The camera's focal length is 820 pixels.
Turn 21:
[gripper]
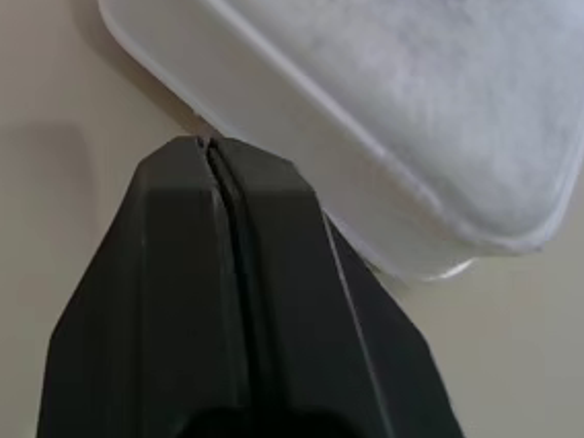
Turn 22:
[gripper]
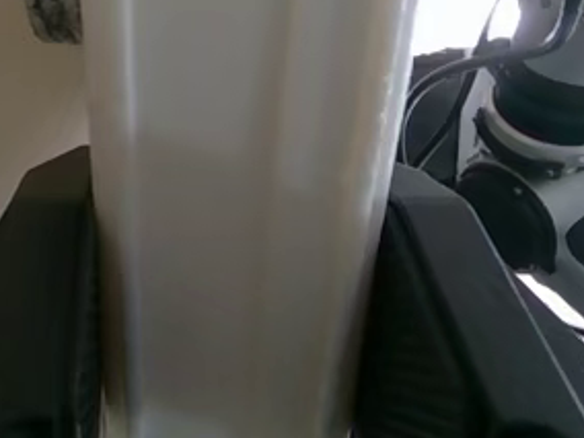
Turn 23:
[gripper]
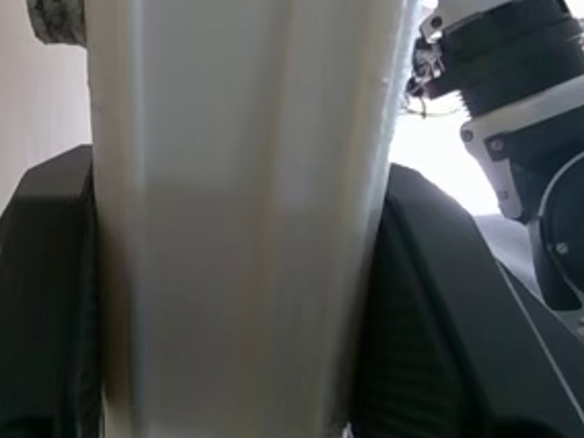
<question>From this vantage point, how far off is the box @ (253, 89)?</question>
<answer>64 millimetres</answer>
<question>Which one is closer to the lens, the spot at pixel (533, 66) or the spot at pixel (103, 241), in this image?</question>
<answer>the spot at pixel (103, 241)</answer>
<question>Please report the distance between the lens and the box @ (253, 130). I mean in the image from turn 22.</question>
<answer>64 millimetres</answer>
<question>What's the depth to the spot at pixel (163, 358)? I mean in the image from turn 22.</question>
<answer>74 millimetres</answer>
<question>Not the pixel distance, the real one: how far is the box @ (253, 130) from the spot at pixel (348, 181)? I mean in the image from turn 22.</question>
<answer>9 millimetres</answer>
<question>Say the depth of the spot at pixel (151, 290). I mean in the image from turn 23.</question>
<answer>71 millimetres</answer>
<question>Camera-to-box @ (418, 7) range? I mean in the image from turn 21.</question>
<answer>128 millimetres</answer>
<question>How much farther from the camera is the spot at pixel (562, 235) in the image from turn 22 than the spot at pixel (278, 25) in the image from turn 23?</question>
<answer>343 millimetres</answer>
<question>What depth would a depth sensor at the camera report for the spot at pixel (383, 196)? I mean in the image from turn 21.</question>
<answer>127 millimetres</answer>
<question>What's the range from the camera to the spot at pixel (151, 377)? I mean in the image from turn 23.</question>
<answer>77 millimetres</answer>
